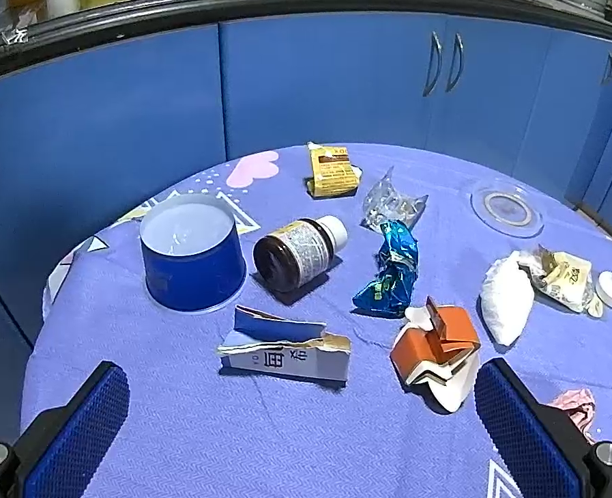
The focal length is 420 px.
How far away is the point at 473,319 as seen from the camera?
308 millimetres

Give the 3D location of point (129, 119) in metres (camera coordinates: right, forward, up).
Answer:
(-0.202, 0.440, 0.149)

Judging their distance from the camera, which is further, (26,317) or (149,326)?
(26,317)

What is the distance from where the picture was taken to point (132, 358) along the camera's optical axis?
0.26 m

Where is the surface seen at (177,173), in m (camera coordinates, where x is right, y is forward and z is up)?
(-0.164, 0.518, 0.098)

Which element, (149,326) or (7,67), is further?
(7,67)

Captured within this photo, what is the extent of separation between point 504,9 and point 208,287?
2.329ft

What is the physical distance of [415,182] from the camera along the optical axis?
0.45 m

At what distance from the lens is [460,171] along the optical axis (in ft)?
1.56

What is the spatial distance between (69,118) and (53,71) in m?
0.06

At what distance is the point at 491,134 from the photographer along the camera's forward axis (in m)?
0.82

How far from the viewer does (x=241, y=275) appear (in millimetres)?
318

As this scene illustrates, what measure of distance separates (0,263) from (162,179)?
0.25m

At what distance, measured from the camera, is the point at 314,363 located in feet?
0.83

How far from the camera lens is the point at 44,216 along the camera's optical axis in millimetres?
445

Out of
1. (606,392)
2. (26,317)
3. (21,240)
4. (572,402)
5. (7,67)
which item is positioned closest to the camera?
(572,402)

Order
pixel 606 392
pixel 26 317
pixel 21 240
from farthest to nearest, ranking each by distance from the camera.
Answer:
pixel 26 317, pixel 21 240, pixel 606 392

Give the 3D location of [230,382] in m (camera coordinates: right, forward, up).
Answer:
(-0.048, 0.257, -0.085)

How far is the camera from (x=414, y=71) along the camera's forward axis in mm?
609

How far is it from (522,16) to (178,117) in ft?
2.18

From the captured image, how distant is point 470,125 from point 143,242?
700mm

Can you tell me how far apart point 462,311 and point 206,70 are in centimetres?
38.3

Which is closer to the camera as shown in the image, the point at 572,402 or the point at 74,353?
the point at 572,402
